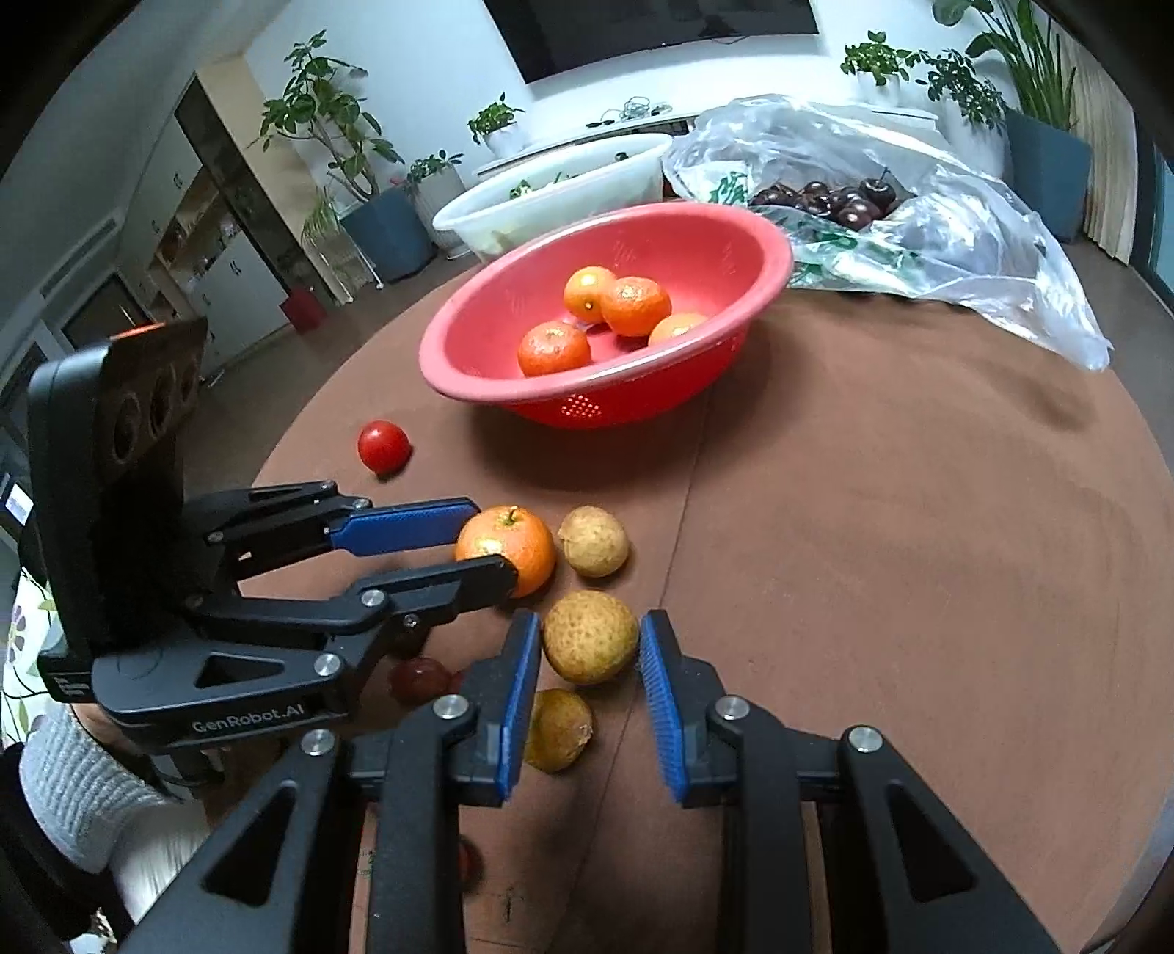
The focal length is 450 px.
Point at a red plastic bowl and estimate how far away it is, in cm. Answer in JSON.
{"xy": [723, 263], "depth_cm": 22.7}
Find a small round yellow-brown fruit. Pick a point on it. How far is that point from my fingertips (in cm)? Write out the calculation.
Where the fingertips would meet: pixel (592, 634), depth ≈ 12.9 cm
Small round yellow-brown fruit: pixel (588, 630), depth ≈ 11.6 cm
Forward = object depth − fingertip depth = 11.6 − 12.9 = -1.3 cm
Right of the fingertips ≈ -0.1 cm
Down from the fingertips ≈ -0.5 cm
Distance = √(forward² + right² + down²) = √((-1.3)² + (-0.1)² + (-0.5)²) = 1.4 cm
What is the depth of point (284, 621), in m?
0.10
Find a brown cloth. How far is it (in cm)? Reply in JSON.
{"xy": [910, 525], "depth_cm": 13.8}
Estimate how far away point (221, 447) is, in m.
2.10
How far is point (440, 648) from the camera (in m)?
0.18
